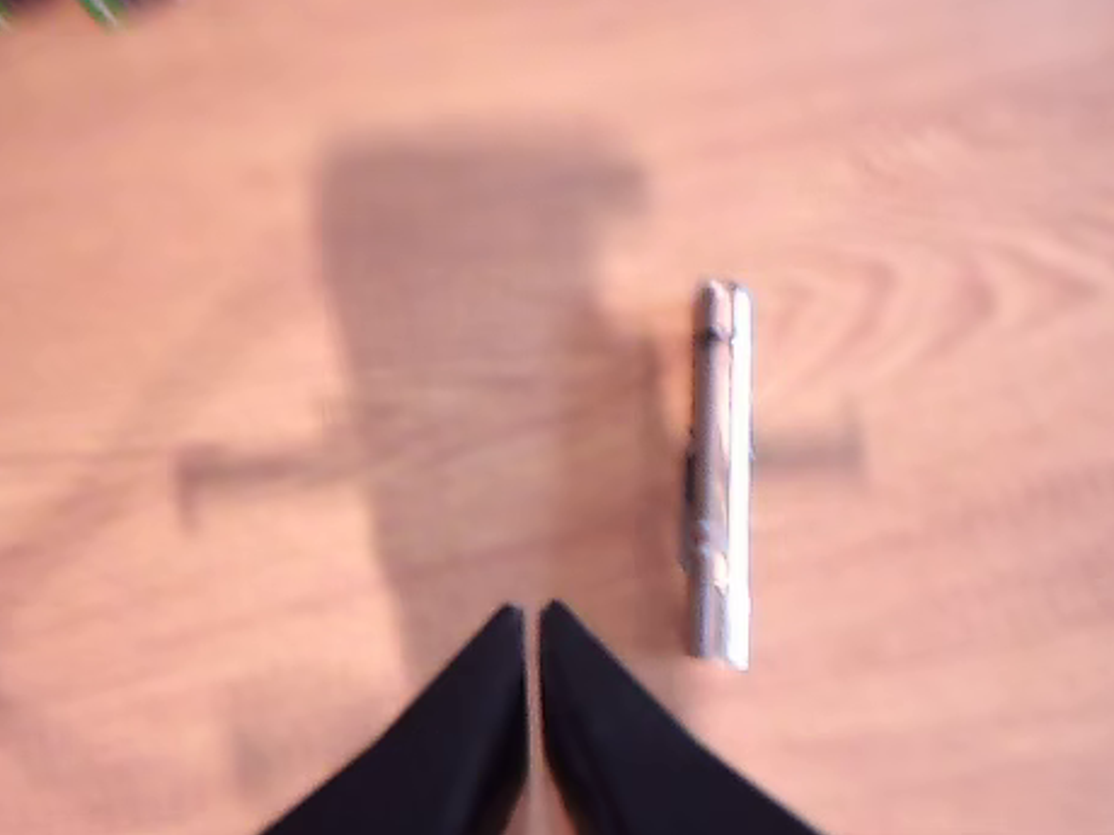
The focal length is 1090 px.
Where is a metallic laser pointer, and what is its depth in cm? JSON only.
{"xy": [715, 543], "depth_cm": 32.5}
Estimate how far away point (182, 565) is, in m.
0.336
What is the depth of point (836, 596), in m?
0.327
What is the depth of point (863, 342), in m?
0.340
